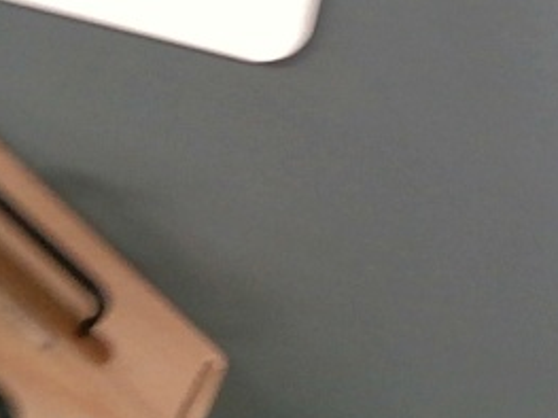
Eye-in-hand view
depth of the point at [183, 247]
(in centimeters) about 65.5 cm
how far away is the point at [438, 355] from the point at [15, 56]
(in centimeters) about 39.9 cm
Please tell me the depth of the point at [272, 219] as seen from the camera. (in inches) about 25.2 in
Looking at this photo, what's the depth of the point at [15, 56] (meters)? about 0.632 m
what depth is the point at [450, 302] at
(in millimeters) about 640 mm
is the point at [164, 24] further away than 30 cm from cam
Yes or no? yes
